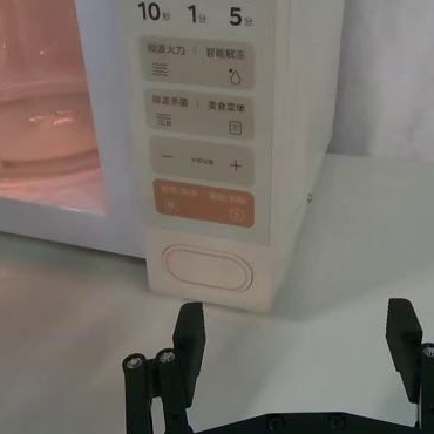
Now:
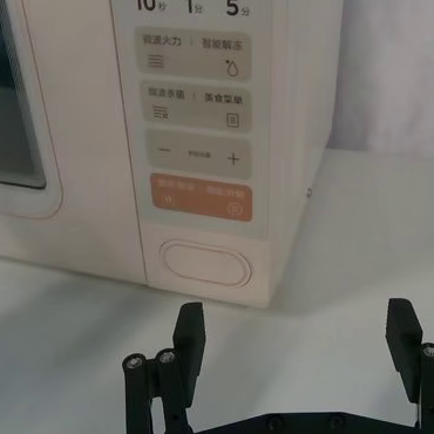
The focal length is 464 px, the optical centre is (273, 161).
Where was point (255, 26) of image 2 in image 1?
[258, 35]
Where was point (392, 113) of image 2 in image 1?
[392, 118]
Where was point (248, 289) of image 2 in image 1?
[249, 293]
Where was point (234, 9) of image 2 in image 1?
[237, 19]
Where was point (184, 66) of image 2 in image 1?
[188, 74]
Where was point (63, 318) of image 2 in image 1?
[67, 322]
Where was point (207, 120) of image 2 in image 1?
[209, 127]
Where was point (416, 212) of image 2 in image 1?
[416, 217]
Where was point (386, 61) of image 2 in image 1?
[386, 66]
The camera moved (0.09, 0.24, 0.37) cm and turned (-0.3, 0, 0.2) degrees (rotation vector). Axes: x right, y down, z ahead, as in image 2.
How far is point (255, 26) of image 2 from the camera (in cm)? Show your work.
In image 1: (258, 35)
Lens distortion: small
With the camera's turn undone = (258, 35) rotated by (0.3, 0, -0.2) degrees = (258, 32)
Disparity in y = 32 - 26 = 6 px, too small to triangulate
Estimated depth ≈ 20.6 cm
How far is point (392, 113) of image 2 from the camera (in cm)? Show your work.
In image 1: (392, 118)
Lens distortion: small
With the camera's turn undone = (392, 118) rotated by (0.3, 0, -0.2) degrees = (392, 115)
Disparity in y = 115 - 113 = 2 px, too small to triangulate
Estimated depth ≈ 56.8 cm
